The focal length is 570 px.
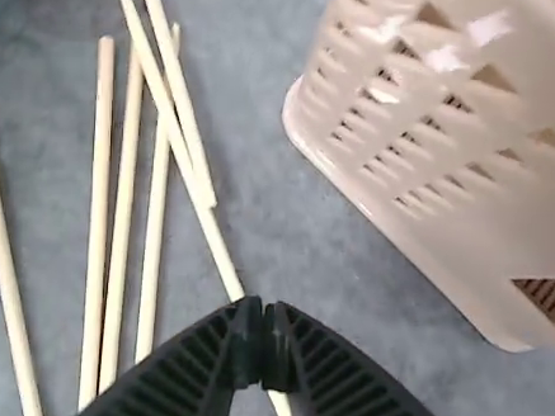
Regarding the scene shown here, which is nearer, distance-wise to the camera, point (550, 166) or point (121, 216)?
point (550, 166)

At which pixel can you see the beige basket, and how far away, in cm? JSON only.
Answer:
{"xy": [487, 119], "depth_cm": 11.6}

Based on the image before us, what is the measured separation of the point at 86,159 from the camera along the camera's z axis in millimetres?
227

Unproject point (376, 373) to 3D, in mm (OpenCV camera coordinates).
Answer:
(18, 31, 104)

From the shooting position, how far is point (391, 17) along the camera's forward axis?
0.116 metres

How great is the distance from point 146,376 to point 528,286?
0.409ft

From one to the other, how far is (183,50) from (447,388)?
0.174 m

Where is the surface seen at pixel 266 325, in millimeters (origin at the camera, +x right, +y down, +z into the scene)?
(-3, 26, 127)

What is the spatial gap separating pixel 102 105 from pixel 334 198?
0.098 m

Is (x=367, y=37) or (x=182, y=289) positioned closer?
(x=367, y=37)

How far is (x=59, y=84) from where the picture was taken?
0.754 feet

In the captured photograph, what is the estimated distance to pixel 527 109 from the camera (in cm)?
10.3

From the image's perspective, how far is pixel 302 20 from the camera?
242mm

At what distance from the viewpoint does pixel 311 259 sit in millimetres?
229

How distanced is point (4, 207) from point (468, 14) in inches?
7.35

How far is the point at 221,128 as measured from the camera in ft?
0.765

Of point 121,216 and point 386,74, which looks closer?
point 386,74

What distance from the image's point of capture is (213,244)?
222 millimetres
